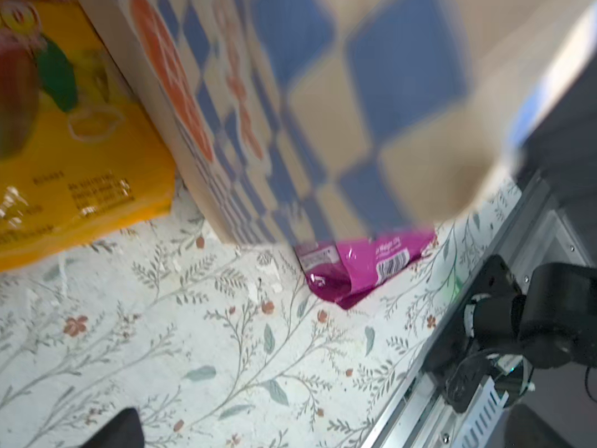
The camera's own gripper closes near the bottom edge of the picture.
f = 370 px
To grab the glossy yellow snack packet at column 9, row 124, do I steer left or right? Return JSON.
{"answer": "left"}
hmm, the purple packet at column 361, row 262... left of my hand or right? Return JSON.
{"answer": "right"}
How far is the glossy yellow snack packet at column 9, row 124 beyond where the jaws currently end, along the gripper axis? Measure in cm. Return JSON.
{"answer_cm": 14.6}
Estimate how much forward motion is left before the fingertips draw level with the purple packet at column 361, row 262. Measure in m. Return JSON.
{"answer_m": 0.210}
